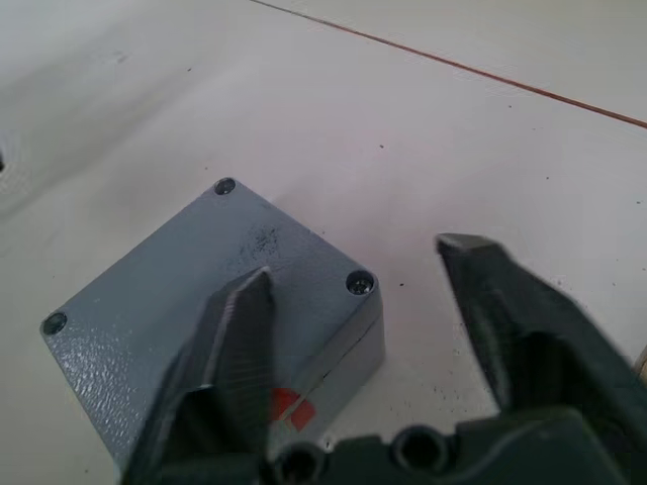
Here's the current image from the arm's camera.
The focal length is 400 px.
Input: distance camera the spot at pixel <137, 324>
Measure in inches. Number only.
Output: 4
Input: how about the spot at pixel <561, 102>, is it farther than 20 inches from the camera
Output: Nope.
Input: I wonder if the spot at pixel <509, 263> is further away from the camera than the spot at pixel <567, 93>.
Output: Nope.
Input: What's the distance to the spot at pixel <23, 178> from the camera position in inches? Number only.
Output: 9
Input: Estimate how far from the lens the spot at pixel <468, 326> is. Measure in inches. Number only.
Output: 4
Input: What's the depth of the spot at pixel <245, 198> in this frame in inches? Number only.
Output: 5
